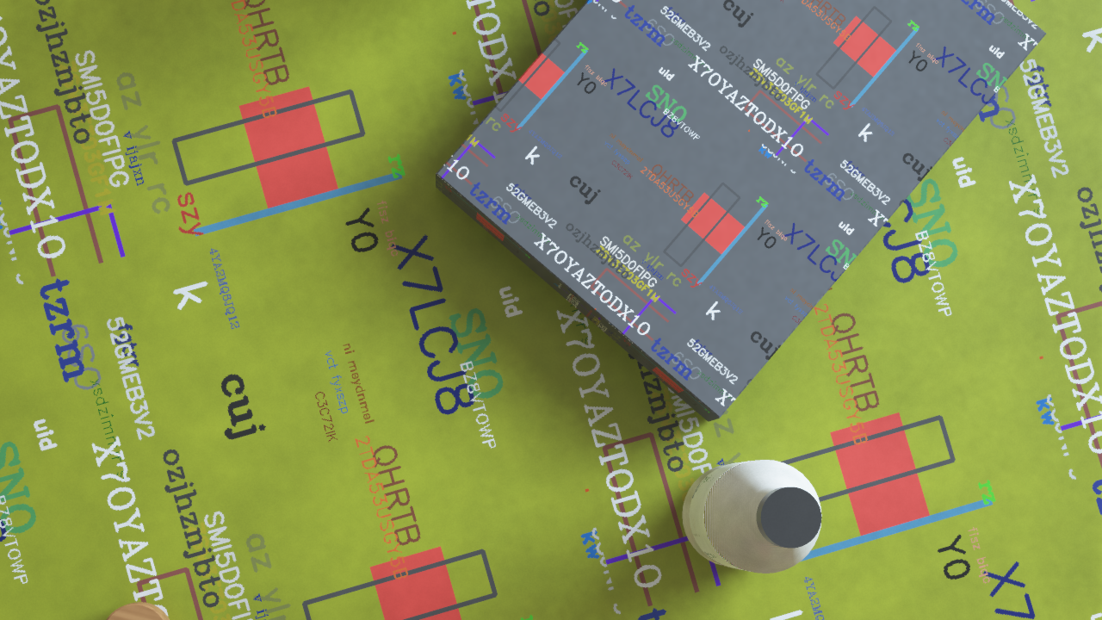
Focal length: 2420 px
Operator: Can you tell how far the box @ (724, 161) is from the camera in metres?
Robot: 1.38 m
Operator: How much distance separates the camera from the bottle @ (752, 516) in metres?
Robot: 1.22 m
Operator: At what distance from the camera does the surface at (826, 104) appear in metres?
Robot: 1.38 m
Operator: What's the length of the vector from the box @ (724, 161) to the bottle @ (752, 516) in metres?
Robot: 0.25 m
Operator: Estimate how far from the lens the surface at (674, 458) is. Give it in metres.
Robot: 1.42 m
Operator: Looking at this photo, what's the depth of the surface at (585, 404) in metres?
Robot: 1.42 m
